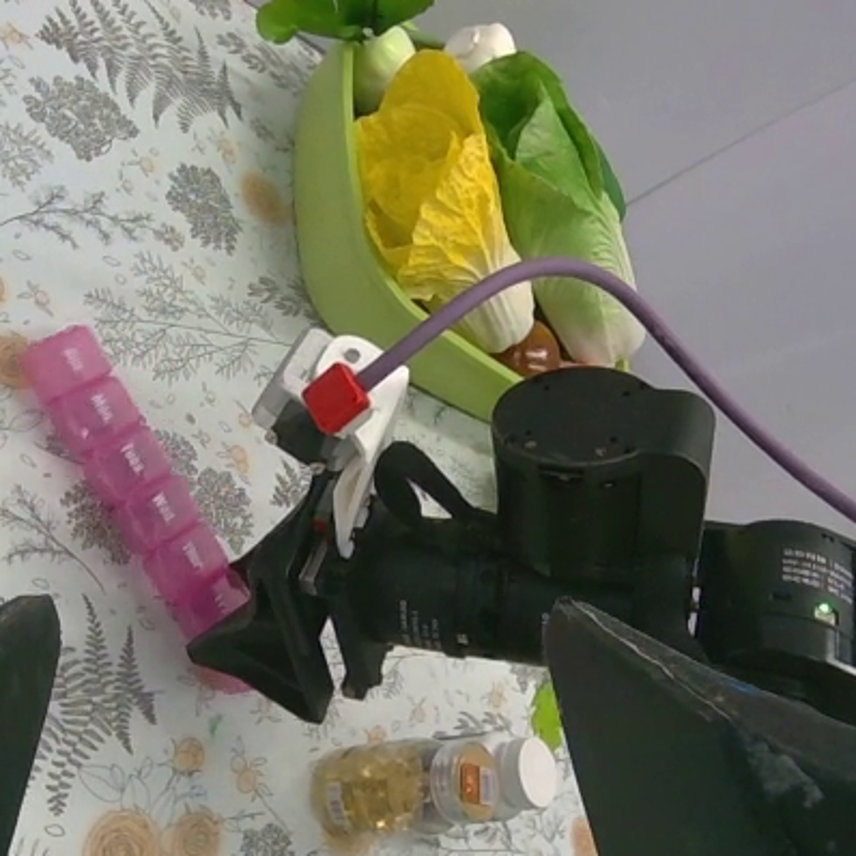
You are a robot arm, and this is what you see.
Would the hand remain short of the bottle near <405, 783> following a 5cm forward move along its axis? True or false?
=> True.
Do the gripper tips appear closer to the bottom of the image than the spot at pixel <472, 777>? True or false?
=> False.
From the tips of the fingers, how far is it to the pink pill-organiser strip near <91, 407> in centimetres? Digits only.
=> 29.3
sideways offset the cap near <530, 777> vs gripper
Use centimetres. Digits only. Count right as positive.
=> 12.2
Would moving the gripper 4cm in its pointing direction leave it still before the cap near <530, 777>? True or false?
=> True.
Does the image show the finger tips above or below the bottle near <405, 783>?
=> Above.
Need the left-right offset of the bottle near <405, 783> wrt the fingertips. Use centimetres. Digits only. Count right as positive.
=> 4.9
